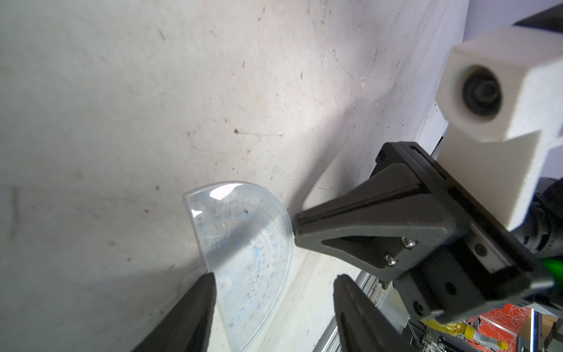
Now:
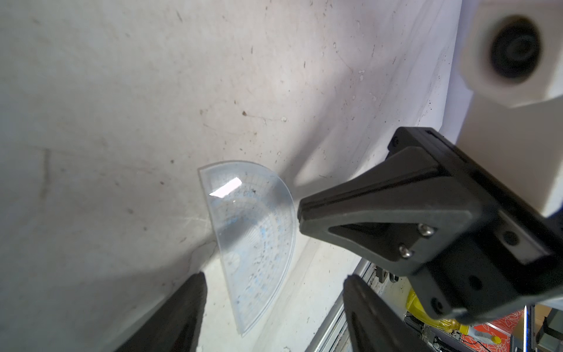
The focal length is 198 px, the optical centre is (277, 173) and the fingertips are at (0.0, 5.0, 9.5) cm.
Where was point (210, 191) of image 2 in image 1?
[198, 216]
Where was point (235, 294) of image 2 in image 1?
[227, 318]
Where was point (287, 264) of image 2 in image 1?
[284, 281]
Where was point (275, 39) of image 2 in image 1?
[269, 51]
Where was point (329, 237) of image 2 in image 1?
[322, 249]
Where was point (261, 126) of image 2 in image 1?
[255, 143]
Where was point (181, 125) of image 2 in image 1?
[166, 149]
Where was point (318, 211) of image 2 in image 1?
[311, 226]
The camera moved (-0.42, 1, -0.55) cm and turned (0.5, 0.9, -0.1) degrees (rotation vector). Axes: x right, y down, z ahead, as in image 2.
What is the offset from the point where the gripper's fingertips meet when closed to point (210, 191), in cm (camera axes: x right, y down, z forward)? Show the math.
Match in image 1: (198, 216)
Lens distortion: small
Without the rotation = (198, 216) rotated by (-0.5, -0.9, 0.1) degrees = (194, 218)
Shift in y = 218 − 191 = 27 px
Pixels from centre = 218 − 173 = 45 px
Depth = (focal length × move down − pixels from centre × move ahead) / shift = (198 × 1 − 45 × (-0.55)) / 27 = (198 − (-24.75)) / 27 = 222.75 / 27 = 8.2 cm
Right of the camera = (x − centre x) × depth / focal length = (210 − 277) × 8.2 / 198 = -2.8 cm
Down from the camera = (y − centre y) × depth / focal length = (191 − 173) × 8.2 / 198 = 0.7 cm
Offset = (right, down, depth) − fingertips = (-2.8, 0.7, 8.2) − (0.0, 5.0, 9.5) = (-2.8, -4.3, -1.3) cm
Would closing now pinch that exact spot? no
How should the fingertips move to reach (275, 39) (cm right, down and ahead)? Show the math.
Match in image 1: (269, 51)
Lens distortion: small
Without the rotation = (269, 51) rotated by (-0.5, -0.9, 0.1) degrees = (266, 53)
Shift in y = 53 − 39 = 14 px
Pixels from centre = 53 − 173 = -120 px
Depth = (focal length × move down − pixels from centre × move ahead) / shift = (198 × 1 − (-120) × (-0.55)) / 14 = (198 − 66) / 14 = 132 / 14 = 9.4 cm
Right of the camera ≈ -0.1 cm
Down from the camera ≈ -6.0 cm
Offset = (right, down, depth) − fingertips = (-0.1, -6.0, 9.4) − (0.0, 5.0, 9.5) = (-0.1, -11.0, -0.1) cm
Would closing now pinch that exact spot? no
